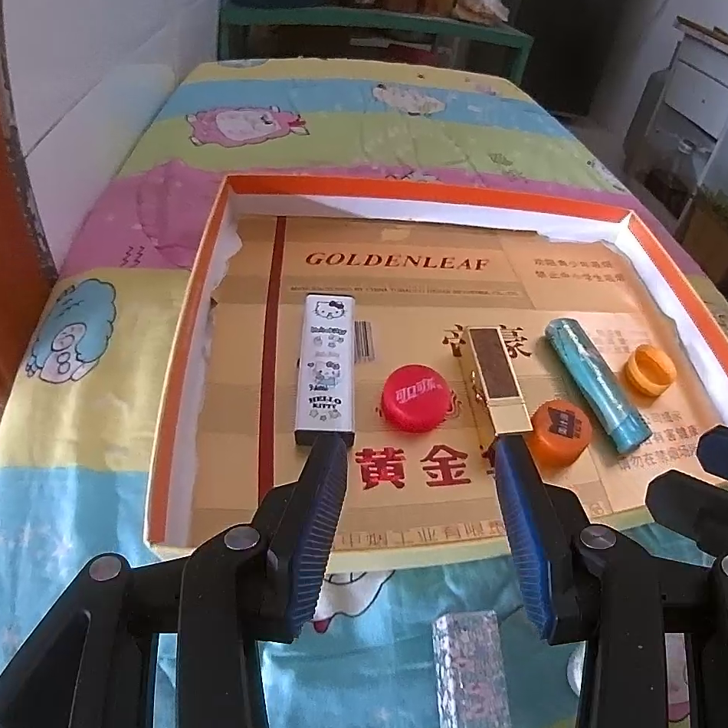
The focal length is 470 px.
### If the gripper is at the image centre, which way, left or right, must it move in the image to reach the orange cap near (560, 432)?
Right.

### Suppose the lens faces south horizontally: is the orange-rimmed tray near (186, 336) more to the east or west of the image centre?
East.

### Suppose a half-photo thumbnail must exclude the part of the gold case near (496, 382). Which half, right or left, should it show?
Left.

